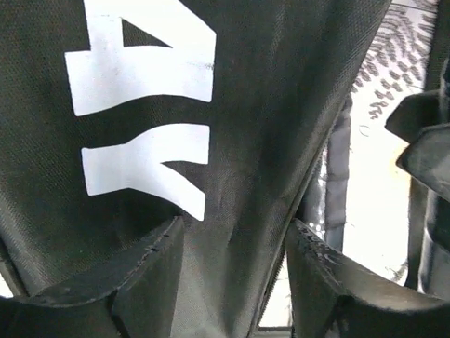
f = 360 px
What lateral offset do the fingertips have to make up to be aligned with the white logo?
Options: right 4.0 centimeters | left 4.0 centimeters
left 4.0 centimeters
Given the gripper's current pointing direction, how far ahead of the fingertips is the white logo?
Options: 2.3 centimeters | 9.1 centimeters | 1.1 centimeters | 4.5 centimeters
2.3 centimeters
